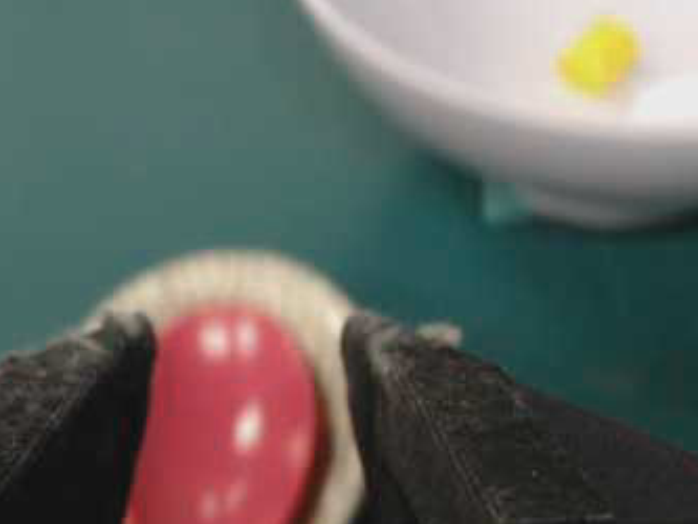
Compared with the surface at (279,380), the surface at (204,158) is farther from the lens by 8.1 cm.
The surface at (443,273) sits 30.5 cm from the camera.
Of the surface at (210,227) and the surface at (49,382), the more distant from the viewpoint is the surface at (210,227).
